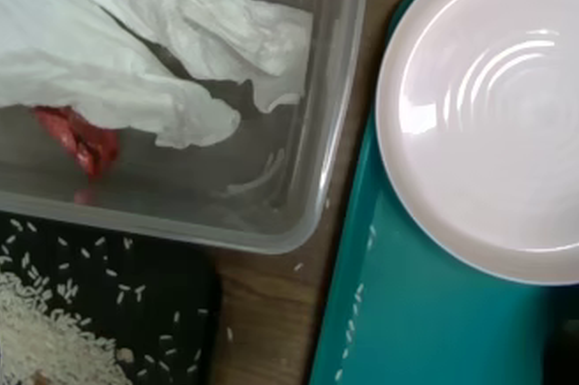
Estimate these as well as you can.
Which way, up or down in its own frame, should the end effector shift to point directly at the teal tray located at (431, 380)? Down
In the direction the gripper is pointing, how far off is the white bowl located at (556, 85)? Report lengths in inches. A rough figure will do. 9 inches
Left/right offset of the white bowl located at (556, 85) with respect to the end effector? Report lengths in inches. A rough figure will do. Right 6 inches
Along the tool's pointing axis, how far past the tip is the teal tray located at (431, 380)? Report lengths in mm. 159 millimetres
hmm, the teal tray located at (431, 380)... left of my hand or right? Right
